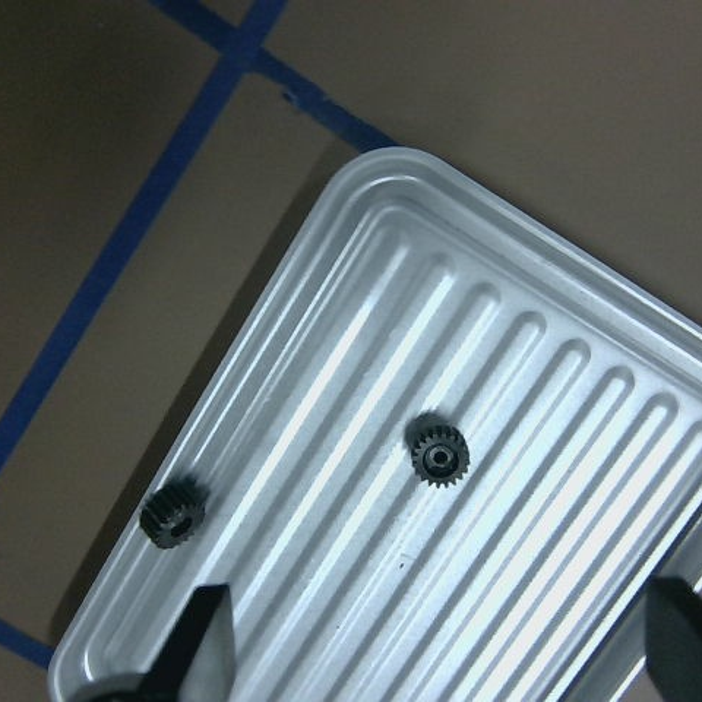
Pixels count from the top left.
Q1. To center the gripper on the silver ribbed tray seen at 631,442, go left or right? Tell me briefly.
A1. Confirmed: right.

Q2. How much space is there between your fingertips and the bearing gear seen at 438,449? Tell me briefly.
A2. About 0.093 m straight-line.

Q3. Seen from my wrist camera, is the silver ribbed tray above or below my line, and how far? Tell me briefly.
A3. Moving 0.012 m up aligns it.

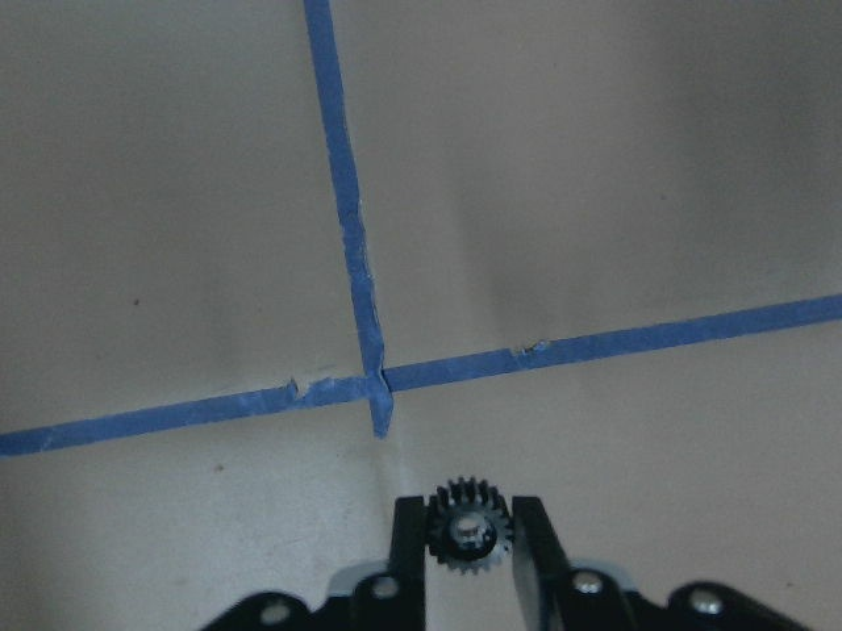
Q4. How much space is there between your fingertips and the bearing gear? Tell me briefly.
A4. About 0.003 m straight-line.

